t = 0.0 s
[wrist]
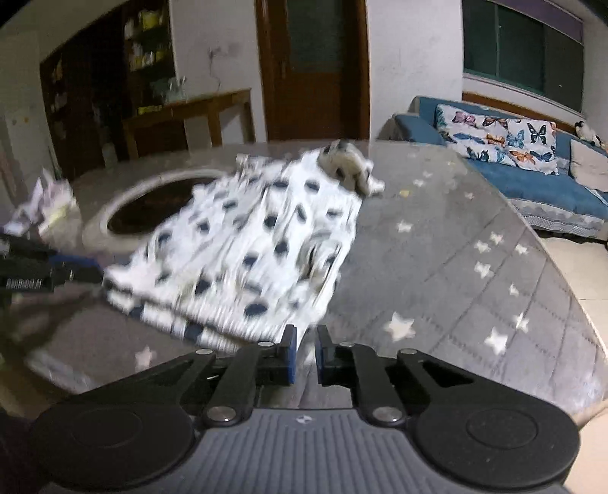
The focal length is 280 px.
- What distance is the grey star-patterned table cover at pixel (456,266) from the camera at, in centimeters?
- Depth: 26.4 centimeters.
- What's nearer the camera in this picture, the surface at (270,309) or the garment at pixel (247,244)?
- Looks like the surface at (270,309).
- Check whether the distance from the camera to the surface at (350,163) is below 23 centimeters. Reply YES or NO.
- NO.
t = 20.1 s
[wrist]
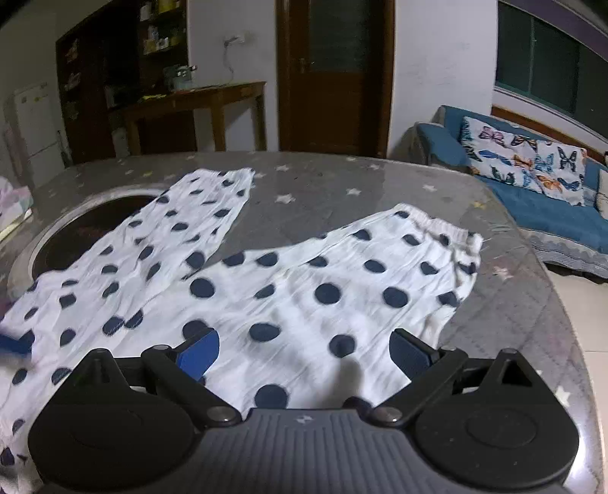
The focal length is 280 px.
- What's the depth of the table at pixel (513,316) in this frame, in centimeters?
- 19.8 centimeters or so.
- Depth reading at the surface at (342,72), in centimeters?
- Close to 185.5 centimeters.
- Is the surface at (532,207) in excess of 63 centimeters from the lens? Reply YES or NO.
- YES.
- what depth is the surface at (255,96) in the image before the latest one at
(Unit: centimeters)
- It's roughly 202.0 centimeters from the lens.
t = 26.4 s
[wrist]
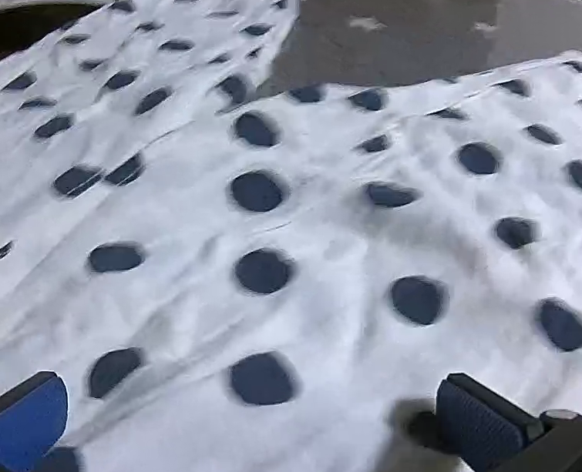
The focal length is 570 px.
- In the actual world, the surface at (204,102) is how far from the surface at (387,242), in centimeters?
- It's about 11.2 centimeters.
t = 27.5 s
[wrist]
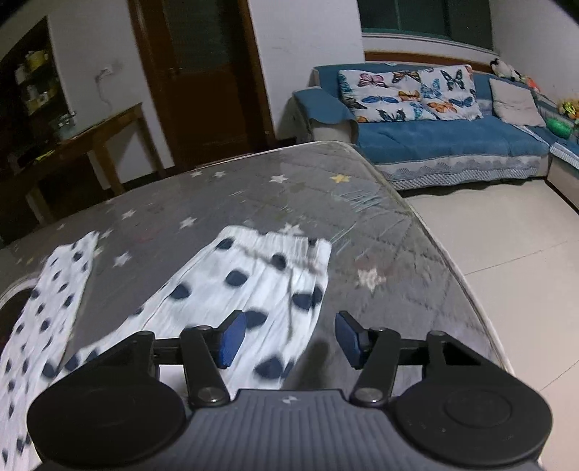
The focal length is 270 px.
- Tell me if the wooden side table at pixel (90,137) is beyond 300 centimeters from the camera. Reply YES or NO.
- NO.
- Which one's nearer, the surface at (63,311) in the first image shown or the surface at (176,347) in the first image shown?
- the surface at (176,347) in the first image shown
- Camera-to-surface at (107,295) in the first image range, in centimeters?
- 25.2 centimeters, roughly.
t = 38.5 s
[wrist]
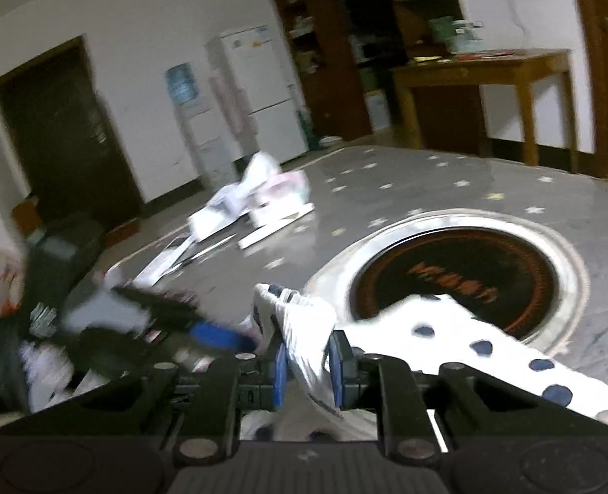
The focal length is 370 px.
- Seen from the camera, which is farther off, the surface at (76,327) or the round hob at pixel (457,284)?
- The round hob at pixel (457,284) is more distant.
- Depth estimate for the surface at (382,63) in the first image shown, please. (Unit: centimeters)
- Roughly 169.9 centimeters from the viewpoint.
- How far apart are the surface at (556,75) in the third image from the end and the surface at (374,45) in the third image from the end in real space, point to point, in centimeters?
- Roughly 12.0 centimeters.
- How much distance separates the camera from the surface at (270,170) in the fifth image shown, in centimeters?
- 64.3 centimeters from the camera.
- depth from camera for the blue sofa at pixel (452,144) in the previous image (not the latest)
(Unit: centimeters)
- Estimated at 116.8 centimeters.
